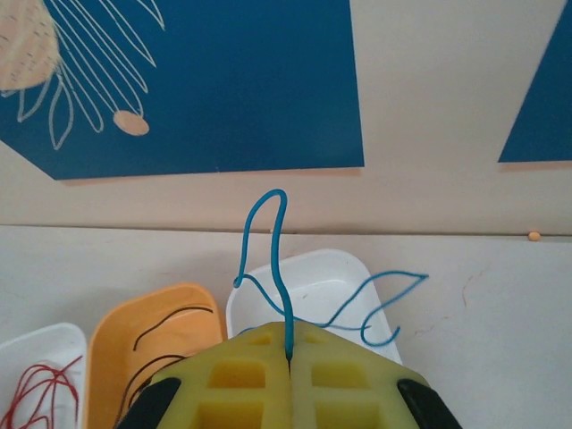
Operator: depth of the spot at pixel 355,83
Robot: approximately 27.5 centimeters
Operator: What's the camera depth reading for the spot at pixel 304,216?
Robot: approximately 47.1 centimeters
Operator: Which one is less deep in the scene, the spot at pixel 149,374 or the spot at pixel 252,346?
Robot: the spot at pixel 252,346
Operator: Is the spot at pixel 299,268 less than 30 centimeters out from the lens?
Robot: no
Operator: Report the depth value at the spot at pixel 193,100.
Robot: approximately 31.5 centimeters
